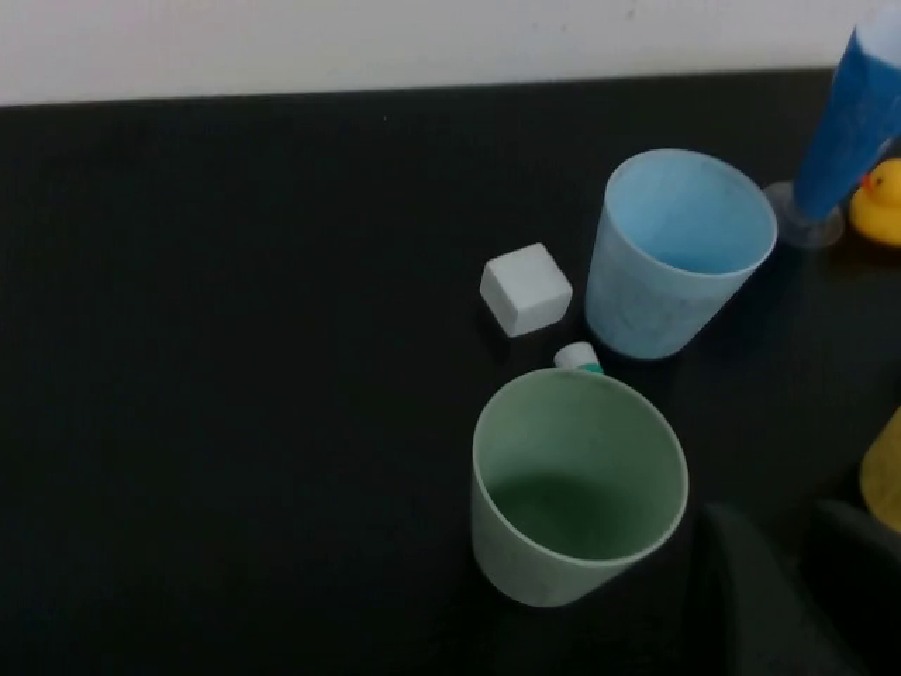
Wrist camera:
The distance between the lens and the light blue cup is 43.1cm.
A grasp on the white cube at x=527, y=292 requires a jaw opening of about 4.3cm.
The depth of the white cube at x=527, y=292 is 44.0cm.
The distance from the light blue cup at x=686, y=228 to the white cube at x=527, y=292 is 8.5cm.
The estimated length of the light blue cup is 10.6cm.
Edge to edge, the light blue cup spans 7.4cm.
